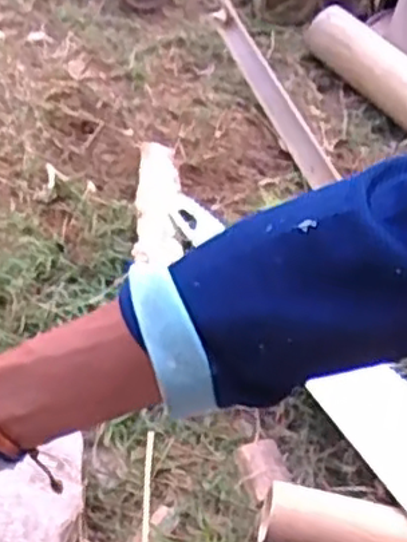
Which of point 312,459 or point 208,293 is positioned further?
point 312,459

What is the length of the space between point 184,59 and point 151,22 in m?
0.09

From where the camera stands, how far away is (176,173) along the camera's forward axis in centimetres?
87.3

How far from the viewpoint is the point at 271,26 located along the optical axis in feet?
3.46

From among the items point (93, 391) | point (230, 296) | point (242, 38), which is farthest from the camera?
point (242, 38)

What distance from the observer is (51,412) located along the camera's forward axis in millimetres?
411

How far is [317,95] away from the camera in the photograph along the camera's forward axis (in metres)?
0.98

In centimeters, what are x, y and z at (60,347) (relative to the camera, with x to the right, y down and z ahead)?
(-7.2, 3.9, 40.1)

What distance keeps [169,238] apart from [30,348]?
0.42m

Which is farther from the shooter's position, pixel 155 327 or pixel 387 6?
pixel 387 6

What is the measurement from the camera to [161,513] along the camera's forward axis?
694 mm

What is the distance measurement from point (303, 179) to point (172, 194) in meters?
0.15

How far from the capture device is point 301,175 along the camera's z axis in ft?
2.93

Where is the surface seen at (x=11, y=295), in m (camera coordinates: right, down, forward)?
(-0.184, 0.023, 0.759)

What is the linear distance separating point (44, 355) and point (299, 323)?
13.1cm

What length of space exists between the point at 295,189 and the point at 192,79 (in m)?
0.21

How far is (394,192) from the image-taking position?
0.35 m

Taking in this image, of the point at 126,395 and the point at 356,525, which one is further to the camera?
the point at 356,525

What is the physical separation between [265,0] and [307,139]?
266 mm

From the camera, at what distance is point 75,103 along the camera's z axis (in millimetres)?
928

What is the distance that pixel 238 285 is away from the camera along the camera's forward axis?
0.37m

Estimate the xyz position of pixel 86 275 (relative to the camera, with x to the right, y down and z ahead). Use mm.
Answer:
(-117, 4, 792)

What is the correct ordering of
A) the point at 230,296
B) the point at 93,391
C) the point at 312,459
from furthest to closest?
1. the point at 312,459
2. the point at 93,391
3. the point at 230,296
